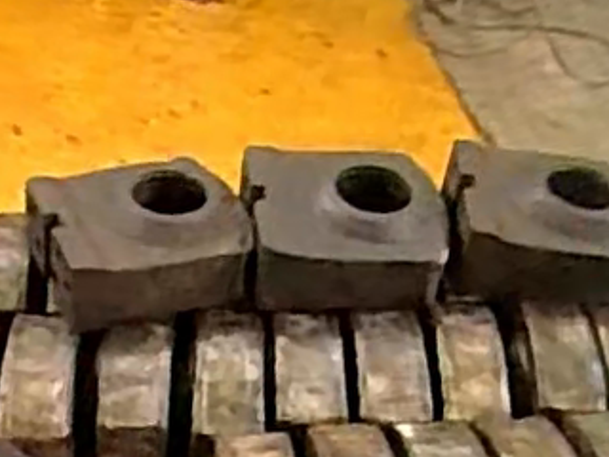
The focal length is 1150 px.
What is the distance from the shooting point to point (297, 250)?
3.446 ft

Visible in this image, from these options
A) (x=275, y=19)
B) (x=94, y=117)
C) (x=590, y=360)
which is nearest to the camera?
(x=590, y=360)

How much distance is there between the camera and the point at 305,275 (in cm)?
106.6

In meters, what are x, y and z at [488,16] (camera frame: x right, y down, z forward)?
(0.329, -0.380, 2.089)

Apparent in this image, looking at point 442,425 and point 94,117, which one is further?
point 94,117

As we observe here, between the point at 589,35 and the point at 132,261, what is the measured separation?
1300 mm

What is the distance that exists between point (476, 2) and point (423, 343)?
1185 millimetres

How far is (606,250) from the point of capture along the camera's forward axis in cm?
110.0

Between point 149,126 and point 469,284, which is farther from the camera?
point 149,126

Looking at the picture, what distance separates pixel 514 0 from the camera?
213.1cm

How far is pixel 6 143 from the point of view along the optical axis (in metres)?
1.666

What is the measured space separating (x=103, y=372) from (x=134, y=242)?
0.122m

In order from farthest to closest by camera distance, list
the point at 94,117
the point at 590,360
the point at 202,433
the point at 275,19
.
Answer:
the point at 275,19, the point at 94,117, the point at 590,360, the point at 202,433

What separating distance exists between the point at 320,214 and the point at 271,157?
105 mm

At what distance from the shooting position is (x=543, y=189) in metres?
1.133

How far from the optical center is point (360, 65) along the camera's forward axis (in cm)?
189.4

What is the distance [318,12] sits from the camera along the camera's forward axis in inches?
81.84

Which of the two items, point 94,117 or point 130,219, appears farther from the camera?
point 94,117

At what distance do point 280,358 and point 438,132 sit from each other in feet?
2.777

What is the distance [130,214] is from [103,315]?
9.5 centimetres

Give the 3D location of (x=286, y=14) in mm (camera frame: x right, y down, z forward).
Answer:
(-33, -384, 2085)

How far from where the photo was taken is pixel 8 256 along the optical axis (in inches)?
44.37

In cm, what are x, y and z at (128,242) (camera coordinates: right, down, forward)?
(-15.9, 1.3, 103.6)
